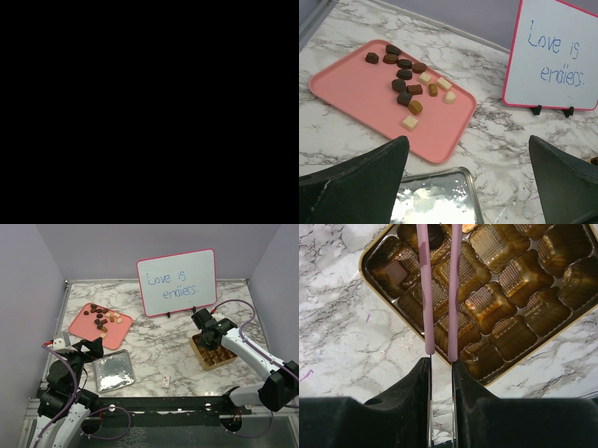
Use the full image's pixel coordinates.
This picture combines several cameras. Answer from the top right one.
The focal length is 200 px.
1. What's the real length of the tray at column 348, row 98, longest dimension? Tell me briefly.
I'd put the tray at column 348, row 98 at 30.9 cm.
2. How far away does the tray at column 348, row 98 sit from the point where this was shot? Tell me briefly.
I'd estimate 39.9 cm.
